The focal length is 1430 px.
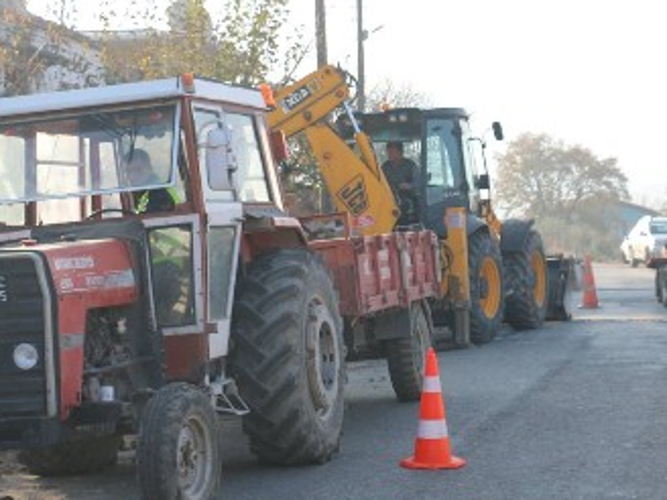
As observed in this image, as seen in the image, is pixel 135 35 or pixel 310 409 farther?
pixel 135 35

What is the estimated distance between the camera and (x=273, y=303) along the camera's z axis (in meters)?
9.27

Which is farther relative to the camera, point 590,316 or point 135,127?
point 590,316

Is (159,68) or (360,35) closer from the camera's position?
(159,68)

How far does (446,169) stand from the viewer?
61.1 feet

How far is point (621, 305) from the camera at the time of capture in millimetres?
26564

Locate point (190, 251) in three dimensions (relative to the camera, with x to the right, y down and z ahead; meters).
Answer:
(-0.86, 0.01, 8.69)

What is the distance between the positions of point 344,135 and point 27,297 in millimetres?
7981

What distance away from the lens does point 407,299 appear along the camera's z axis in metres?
12.8

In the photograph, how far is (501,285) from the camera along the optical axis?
62.9ft

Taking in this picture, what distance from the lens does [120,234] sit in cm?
866

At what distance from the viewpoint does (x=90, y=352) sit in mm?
8339

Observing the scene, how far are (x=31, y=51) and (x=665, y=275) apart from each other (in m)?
13.1

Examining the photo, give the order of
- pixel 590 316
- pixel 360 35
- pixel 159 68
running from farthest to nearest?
pixel 360 35 → pixel 590 316 → pixel 159 68

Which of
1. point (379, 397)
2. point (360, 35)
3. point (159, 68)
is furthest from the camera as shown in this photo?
point (360, 35)

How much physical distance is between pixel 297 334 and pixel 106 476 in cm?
172

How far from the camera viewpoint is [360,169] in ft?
49.5

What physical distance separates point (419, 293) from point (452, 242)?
3.98 metres

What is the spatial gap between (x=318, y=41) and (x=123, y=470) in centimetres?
1370

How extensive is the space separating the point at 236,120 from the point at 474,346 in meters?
9.05

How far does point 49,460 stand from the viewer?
32.0 ft

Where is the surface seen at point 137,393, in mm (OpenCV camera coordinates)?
(-1145, 838, 8436)

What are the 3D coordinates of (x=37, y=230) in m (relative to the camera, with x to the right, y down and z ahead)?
(-1.84, -0.12, 9.04)
